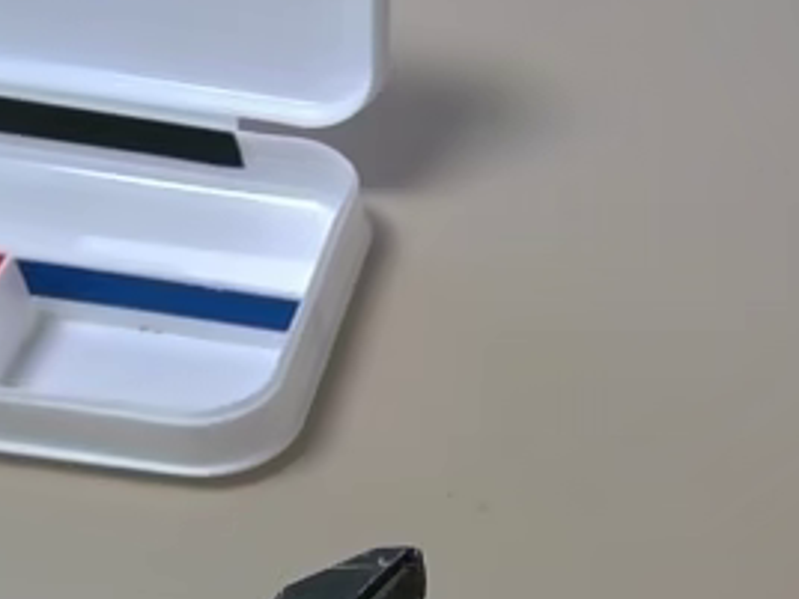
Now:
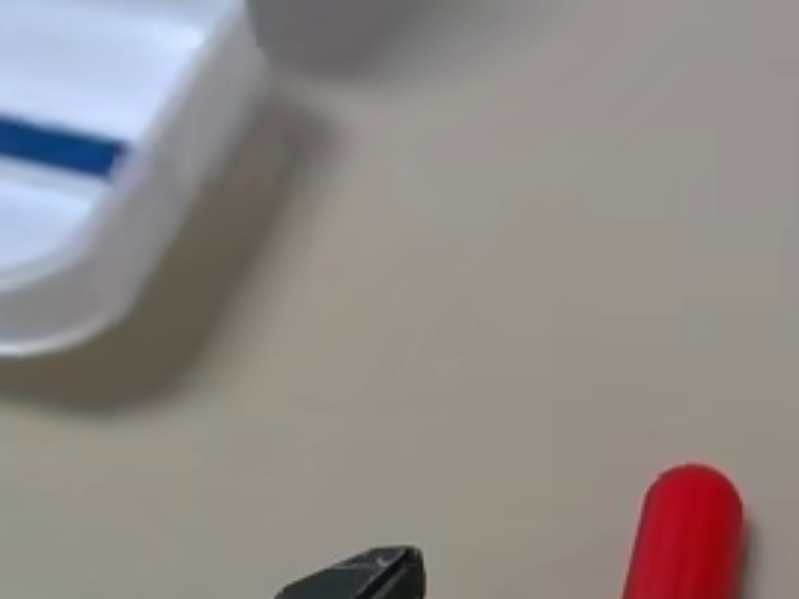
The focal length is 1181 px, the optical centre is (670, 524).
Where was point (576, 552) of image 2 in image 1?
out of view
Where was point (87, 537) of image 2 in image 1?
out of view
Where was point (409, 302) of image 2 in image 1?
[436, 472]
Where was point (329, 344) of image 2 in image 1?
[359, 511]
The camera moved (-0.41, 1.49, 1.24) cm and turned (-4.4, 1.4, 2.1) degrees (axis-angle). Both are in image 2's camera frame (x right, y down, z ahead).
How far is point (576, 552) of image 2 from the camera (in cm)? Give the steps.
In image 1: out of view, so can't triangulate
Depth by eye ≈ 19.4 cm
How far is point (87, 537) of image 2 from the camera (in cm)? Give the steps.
In image 1: out of view, so can't triangulate
Depth by eye ≈ 18.6 cm
